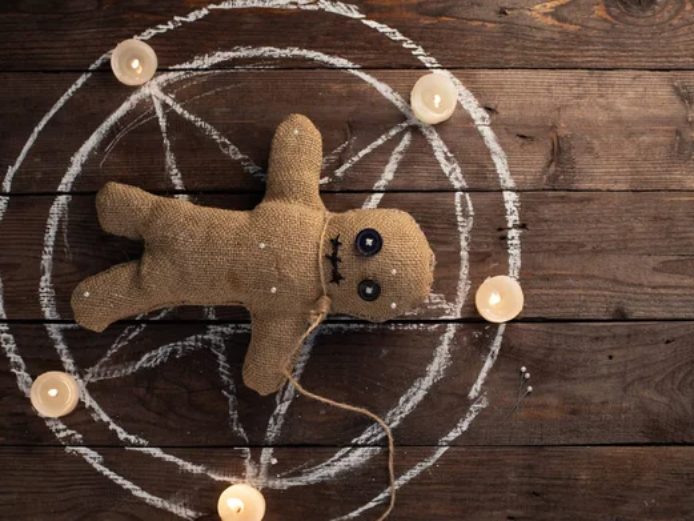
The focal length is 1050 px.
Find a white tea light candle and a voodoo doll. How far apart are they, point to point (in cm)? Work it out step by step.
White tea light candle: at (433, 99), depth ≈ 82.2 cm
Voodoo doll: at (260, 259), depth ≈ 75.4 cm
Offset in the image plane ≈ 17.9 cm
Depth offset = 82.2 − 75.4 = 6.8 cm
Straight-line distance = √(offset in the image plane² + depth offset²) = √(17.9² + 6.8²) = 19.1 cm
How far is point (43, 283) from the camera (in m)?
0.836
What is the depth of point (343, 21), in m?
0.844
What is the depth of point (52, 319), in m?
0.836
